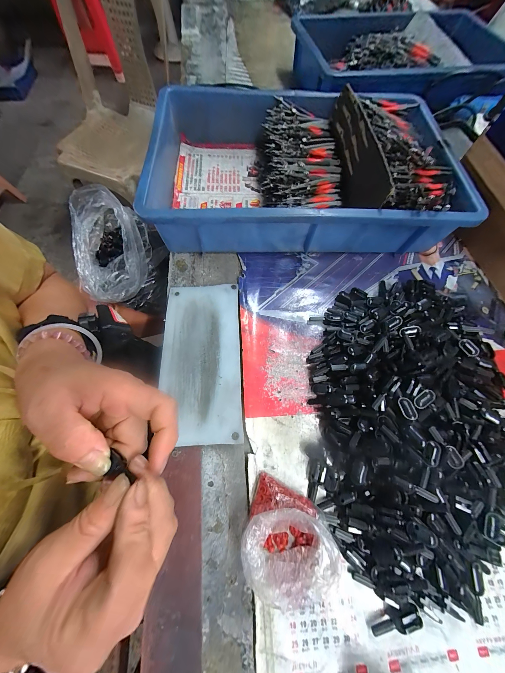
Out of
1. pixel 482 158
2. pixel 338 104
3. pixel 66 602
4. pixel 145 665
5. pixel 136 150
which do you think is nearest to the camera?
pixel 66 602

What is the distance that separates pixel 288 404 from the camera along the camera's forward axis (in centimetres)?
25.8

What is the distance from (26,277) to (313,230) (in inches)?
13.42

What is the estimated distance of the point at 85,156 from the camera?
0.82 meters

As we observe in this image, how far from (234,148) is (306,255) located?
27.8cm

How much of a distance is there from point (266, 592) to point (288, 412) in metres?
0.15

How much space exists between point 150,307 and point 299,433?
40.5 centimetres

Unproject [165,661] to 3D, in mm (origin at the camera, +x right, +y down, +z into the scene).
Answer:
(-70, 264, 179)

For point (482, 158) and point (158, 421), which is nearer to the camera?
point (158, 421)

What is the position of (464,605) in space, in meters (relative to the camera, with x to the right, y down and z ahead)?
(0.185, 0.234, 0.192)

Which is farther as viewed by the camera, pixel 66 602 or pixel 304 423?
pixel 304 423

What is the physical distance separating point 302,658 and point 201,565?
0.351ft

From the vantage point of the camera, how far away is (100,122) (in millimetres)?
875

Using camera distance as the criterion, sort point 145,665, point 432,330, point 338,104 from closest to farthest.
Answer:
1. point 145,665
2. point 432,330
3. point 338,104

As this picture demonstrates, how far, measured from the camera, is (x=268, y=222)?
0.27m

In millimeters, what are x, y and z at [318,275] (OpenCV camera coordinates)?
(98, -90, 329)

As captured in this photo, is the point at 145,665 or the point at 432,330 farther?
the point at 432,330

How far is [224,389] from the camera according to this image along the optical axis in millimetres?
256

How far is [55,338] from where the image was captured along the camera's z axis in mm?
206

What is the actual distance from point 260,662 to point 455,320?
402 millimetres

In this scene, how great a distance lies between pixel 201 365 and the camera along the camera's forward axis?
0.27 meters

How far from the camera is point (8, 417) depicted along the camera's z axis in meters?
0.20

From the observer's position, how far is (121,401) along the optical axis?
15.3 centimetres
